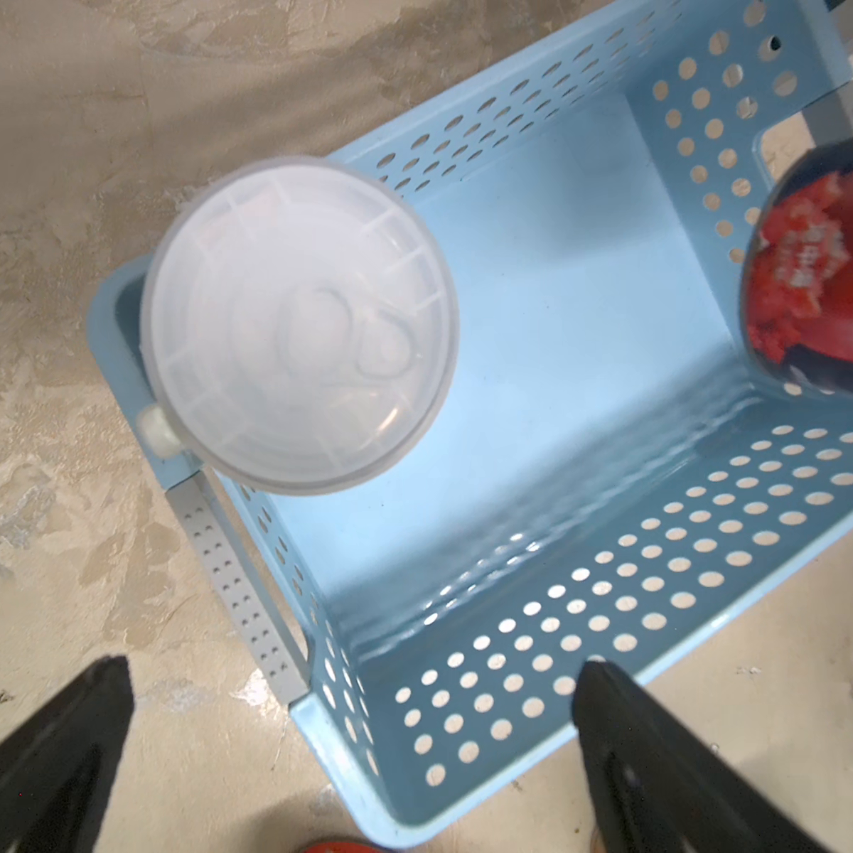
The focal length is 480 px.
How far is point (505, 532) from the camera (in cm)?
25.3
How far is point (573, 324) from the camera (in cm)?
25.7
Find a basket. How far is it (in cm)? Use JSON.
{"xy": [619, 487], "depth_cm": 26.3}
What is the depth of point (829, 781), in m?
0.290
